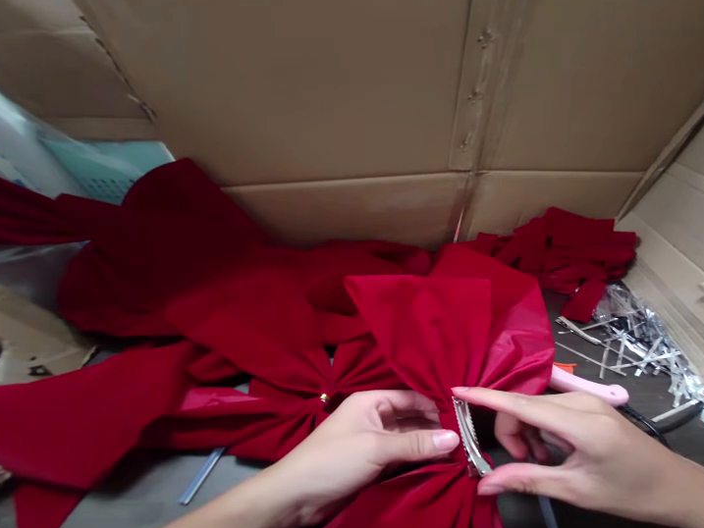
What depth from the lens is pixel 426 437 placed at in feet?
0.581

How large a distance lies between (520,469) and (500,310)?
0.508 ft

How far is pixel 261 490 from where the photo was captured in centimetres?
16.1

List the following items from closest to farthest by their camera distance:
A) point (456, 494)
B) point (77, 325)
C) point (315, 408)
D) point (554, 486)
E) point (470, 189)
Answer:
1. point (554, 486)
2. point (456, 494)
3. point (315, 408)
4. point (77, 325)
5. point (470, 189)

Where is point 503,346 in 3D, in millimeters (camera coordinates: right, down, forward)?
(126, 90, 236)

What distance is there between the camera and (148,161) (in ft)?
1.452

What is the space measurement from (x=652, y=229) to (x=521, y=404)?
43.4 centimetres

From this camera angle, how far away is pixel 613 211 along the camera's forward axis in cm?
46.0

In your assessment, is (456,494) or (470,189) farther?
(470,189)

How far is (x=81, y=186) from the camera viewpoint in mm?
477

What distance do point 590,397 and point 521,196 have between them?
1.371 feet

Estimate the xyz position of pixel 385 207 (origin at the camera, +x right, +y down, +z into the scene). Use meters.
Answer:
(0.052, -0.103, 0.467)

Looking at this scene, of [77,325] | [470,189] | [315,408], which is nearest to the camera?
[315,408]

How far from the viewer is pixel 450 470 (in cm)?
16.4

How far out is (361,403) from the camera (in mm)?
205

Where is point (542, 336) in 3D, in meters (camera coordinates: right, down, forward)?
(0.171, 0.085, 0.250)

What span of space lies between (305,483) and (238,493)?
3.8 centimetres

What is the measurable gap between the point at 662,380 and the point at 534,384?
0.183 metres

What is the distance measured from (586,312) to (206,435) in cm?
44.9

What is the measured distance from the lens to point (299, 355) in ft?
1.001

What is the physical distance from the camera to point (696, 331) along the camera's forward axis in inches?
10.85

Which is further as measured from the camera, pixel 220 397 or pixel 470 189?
pixel 470 189

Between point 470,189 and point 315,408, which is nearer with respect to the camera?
point 315,408
